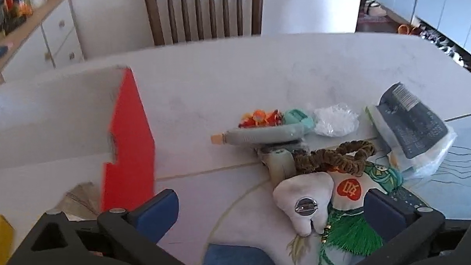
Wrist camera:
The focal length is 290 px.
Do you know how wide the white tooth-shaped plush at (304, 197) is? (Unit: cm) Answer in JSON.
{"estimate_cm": 4.3}
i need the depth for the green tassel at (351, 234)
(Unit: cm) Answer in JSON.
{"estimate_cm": 25.2}
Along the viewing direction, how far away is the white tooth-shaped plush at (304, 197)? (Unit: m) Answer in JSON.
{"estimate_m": 0.245}
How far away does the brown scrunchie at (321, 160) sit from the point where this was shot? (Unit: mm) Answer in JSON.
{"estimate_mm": 255}
